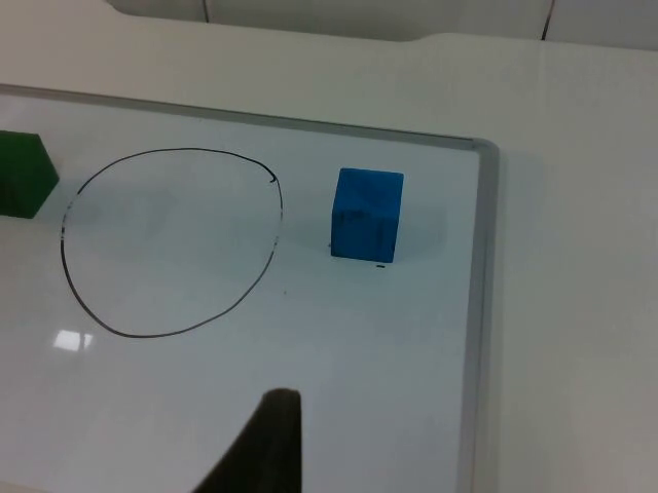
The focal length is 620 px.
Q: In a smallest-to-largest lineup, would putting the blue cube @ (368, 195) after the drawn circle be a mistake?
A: yes
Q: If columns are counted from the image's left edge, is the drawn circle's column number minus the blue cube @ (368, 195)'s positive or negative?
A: negative
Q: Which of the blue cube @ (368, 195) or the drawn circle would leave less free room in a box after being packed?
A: the drawn circle
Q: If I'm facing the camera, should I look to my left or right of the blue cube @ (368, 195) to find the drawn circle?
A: right
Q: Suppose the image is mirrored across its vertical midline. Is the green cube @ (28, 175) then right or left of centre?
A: right
